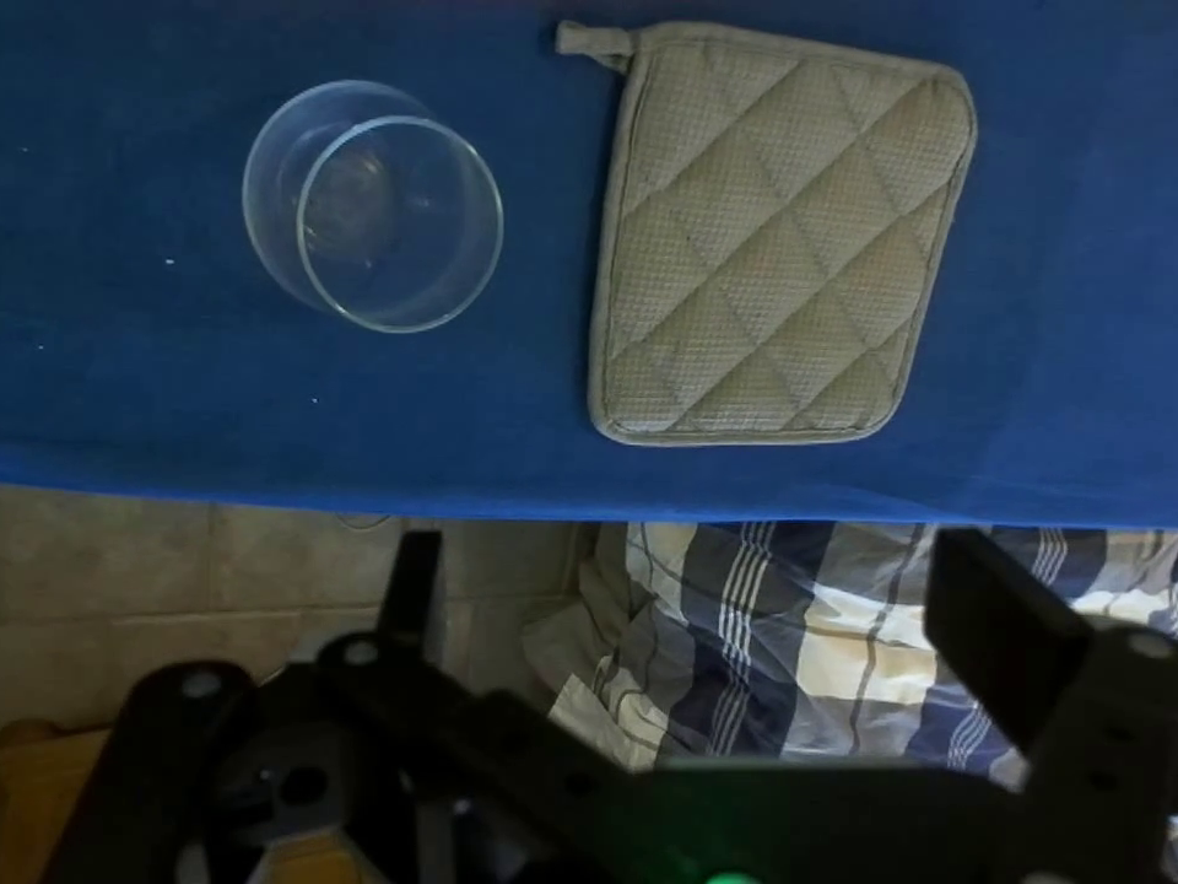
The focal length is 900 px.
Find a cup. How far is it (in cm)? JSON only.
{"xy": [398, 227], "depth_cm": 39.7}
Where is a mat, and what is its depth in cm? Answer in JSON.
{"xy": [787, 251], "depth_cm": 46.8}
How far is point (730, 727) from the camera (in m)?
1.077
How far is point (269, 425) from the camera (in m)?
0.421
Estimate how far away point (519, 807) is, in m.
0.081
